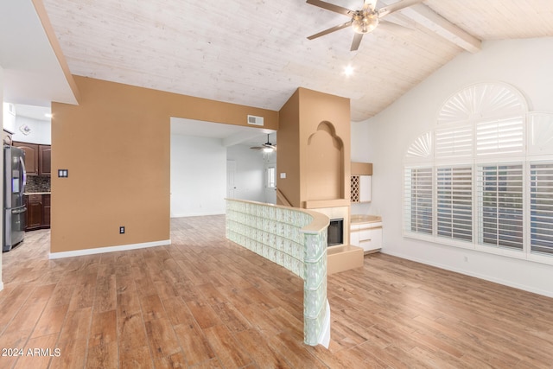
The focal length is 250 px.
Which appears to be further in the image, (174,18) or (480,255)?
(480,255)

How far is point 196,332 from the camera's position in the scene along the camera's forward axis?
2.17 metres

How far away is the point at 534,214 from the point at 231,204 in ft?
16.8

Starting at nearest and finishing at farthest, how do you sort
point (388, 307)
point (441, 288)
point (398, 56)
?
point (388, 307)
point (441, 288)
point (398, 56)

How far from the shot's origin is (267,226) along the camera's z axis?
4.21 metres

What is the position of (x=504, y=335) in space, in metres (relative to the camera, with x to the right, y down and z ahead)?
(2.23, 1.48, 2.46)

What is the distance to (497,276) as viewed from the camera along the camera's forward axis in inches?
155

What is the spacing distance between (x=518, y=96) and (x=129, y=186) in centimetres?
652

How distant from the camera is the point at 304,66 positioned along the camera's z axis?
4422mm

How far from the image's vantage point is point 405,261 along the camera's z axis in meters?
5.09

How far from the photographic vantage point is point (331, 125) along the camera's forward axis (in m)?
5.37

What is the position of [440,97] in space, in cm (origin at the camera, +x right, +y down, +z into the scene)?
(310, -165, 475)

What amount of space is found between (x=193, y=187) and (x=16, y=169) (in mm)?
5272

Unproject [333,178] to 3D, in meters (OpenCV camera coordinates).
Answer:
(1.23, -0.13, 5.46)

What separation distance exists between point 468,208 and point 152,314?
500 cm

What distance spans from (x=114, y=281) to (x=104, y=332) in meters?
1.23

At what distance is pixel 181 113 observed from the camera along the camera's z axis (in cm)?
496

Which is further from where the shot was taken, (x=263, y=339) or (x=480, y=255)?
(x=480, y=255)

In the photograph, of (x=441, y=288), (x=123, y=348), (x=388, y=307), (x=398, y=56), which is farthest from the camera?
(x=398, y=56)

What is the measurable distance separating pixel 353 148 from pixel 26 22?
596cm

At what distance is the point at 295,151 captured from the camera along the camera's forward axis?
16.6 feet

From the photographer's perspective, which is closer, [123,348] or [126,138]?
[123,348]

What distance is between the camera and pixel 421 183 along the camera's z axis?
507 centimetres
